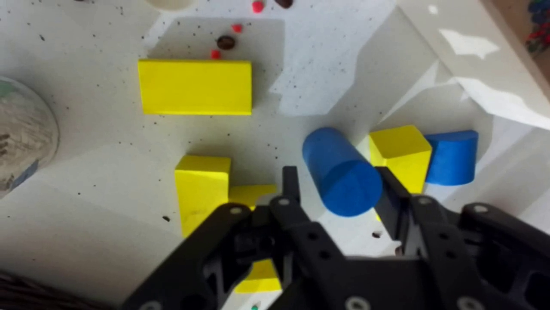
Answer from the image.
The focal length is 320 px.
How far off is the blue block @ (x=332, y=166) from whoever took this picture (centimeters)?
14.9 cm
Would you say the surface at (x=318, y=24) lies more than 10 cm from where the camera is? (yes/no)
yes
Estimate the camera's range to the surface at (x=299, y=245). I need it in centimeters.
9.3 cm
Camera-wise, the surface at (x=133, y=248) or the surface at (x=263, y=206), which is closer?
the surface at (x=263, y=206)
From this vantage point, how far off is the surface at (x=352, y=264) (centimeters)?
8.9 cm
